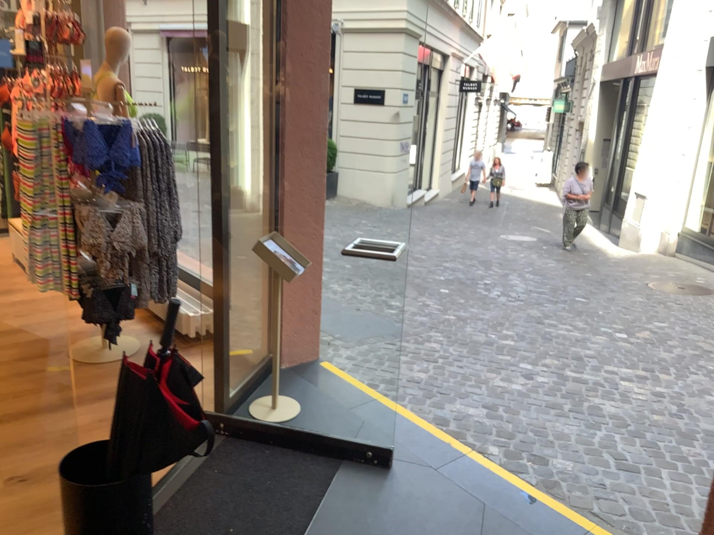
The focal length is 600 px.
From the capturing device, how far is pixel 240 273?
352 cm

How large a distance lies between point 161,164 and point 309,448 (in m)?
1.73

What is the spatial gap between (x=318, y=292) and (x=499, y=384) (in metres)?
1.31

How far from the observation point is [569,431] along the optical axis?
3.15m

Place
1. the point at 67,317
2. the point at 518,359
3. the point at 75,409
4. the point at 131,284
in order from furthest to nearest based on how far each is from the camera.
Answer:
the point at 518,359 > the point at 67,317 > the point at 131,284 > the point at 75,409

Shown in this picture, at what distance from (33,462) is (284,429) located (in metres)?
1.06

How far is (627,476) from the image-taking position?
2729mm

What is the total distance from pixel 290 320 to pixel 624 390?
2225 mm

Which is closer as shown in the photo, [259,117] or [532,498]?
[532,498]

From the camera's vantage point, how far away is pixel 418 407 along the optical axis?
3.31m

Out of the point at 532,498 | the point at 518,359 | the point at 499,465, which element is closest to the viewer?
the point at 532,498

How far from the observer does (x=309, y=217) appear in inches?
130

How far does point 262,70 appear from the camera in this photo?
304 cm

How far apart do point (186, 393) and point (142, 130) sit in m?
1.87

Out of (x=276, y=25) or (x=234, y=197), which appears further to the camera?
(x=234, y=197)

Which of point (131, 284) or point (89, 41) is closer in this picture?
point (131, 284)

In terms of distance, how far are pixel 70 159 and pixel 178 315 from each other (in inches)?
46.9

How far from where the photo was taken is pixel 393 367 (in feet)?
12.9

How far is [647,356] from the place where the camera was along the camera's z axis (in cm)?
471

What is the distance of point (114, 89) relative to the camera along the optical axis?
324 centimetres

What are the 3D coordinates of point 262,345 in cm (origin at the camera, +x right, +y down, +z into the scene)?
(-52, 45, 350)

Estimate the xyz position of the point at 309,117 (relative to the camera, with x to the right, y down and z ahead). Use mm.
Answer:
(-215, -782, 3107)

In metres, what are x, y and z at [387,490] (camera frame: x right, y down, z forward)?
(0.15, 0.90, 2.41)
